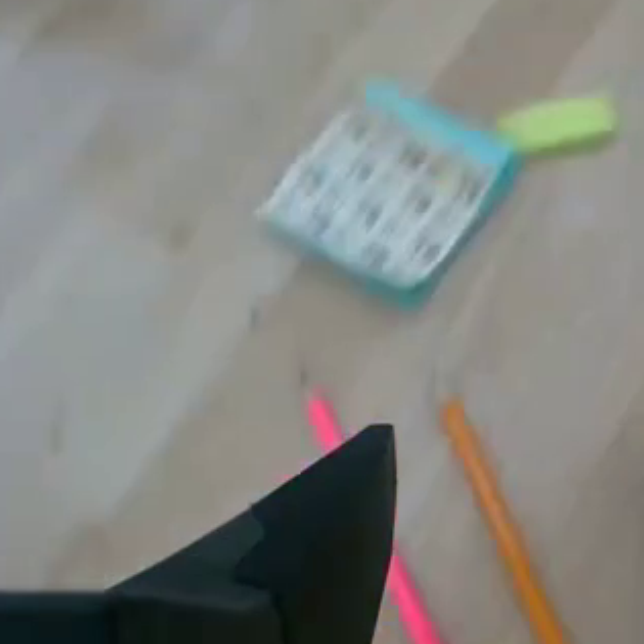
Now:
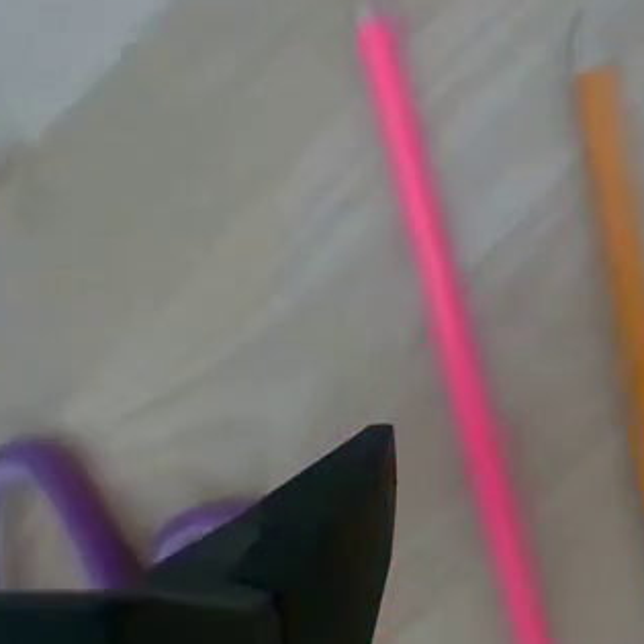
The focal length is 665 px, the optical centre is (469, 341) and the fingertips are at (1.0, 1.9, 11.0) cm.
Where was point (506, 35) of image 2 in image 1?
[390, 390]
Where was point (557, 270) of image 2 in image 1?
[453, 524]
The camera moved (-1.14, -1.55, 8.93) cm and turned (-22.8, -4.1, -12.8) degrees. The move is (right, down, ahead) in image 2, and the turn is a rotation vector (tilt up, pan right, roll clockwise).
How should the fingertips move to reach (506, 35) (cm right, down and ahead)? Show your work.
Same point in image 1: (390, 390)
Lens distortion: small
Without the rotation = (390, 390) rotated by (22.8, 4.1, 12.8) degrees = (457, 105)
Parallax in y = 105 - 35 = 70 px
Pixels from centre = 105 - 341 = -236 px
Depth = (focal length * move down - pixels from centre * move ahead) / parallax = (665 * (-1.55) - (-236) * 8.93) / 70 = (-1030.75 - (-2107.48)) / 70 = 1076.73 / 70 = 15.4 cm
Right of the camera = (x - centre x) * depth / focal length = (506 - 469) * 15.4 / 665 = 0.9 cm
Down from the camera = (y - centre y) * depth / focal length = (35 - 341) * 15.4 / 665 = -7.1 cm
From the fingertips = (right, down, depth) - fingertips = (0.9, -7.1, 15.4) - (1.0, 1.9, 11.0) = (-0.1, -9.0, 4.4) cm
Between the fingers? no
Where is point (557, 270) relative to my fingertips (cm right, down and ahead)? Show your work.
Same point in image 1: (453, 524)
Lens distortion: small
Without the rotation = (453, 524) rotated by (22.8, 4.1, 12.8) degrees = (491, 254)
Parallax in x = 491 - 557 = -66 px
Pixels from centre = 491 - 469 = 22 px
Depth = (focal length * move right - pixels from centre * move ahead) / parallax = (665 * (-1.14) - 22 * 8.93) / (-66) = (-758.1 - 196.46) / (-66) = -954.56 / (-66) = 14.5 cm
Right of the camera = (x - centre x) * depth / focal length = (557 - 469) * 14.5 / 665 = 1.9 cm
Down from the camera = (y - centre y) * depth / focal length = (270 - 341) * 14.5 / 665 = -1.5 cm
From the fingertips = (right, down, depth) - fingertips = (1.9, -1.5, 14.5) - (1.0, 1.9, 11.0) = (0.9, -3.4, 3.5) cm
Between the fingers? no
